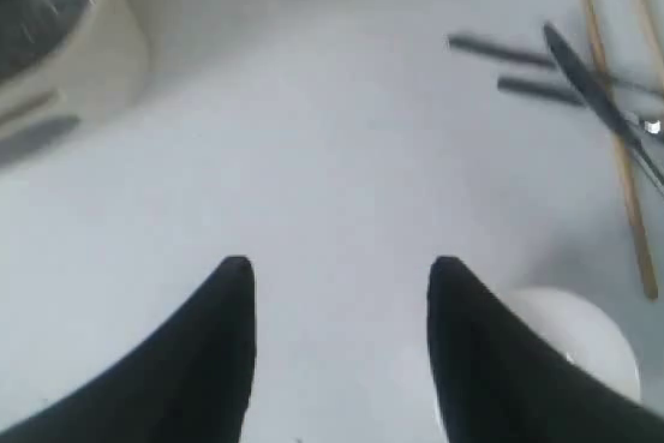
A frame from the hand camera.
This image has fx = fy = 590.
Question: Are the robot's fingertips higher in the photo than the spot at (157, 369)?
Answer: Yes.

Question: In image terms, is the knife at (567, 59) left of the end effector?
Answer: no

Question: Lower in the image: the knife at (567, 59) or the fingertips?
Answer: The fingertips are lower in the image.

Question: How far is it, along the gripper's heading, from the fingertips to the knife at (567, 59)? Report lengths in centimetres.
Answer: 29.4 cm or so.

